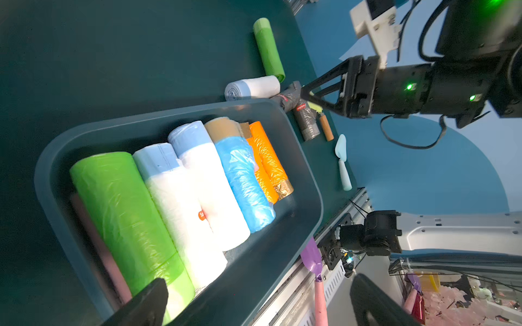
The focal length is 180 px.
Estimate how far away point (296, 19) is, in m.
0.681
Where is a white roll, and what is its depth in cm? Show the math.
Location: (189, 138)
Edges: (183, 125), (239, 244)
Size in pixels = sqrt((239 - 183)**2 + (244 - 125)**2) = 132 px
True size ~ 14.3 cm
Depth = focal length * true size / size in pixels = 180 * 14.3 / 132 = 19.5 cm
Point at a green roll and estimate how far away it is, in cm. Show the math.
Location: (265, 40)
Edges: (259, 19), (276, 77)
Size in pixels = sqrt((276 - 259)**2 + (77 - 19)**2) = 60 px
True size ~ 14.2 cm
Depth = focal length * true size / size in pixels = 180 * 14.2 / 60 = 42.6 cm
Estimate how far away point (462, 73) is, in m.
0.201
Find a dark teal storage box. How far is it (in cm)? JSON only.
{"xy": [229, 302], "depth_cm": 24.0}
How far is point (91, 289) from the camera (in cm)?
13.7
